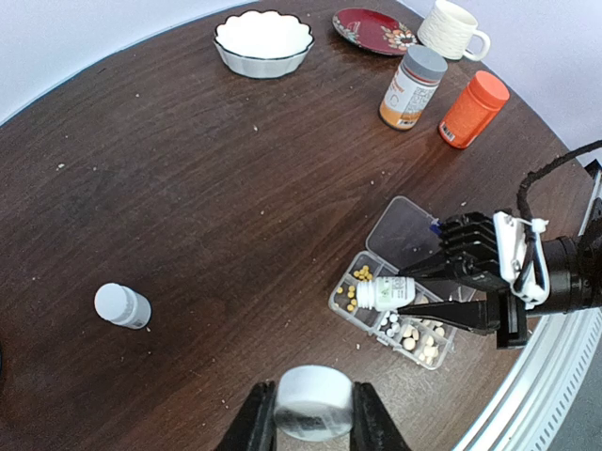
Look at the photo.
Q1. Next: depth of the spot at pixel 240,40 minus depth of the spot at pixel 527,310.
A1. Depth difference is 21.8 centimeters.

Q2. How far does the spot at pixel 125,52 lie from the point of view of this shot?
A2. Close to 39.2 centimeters.

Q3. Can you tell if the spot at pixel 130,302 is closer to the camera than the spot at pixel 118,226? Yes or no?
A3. yes

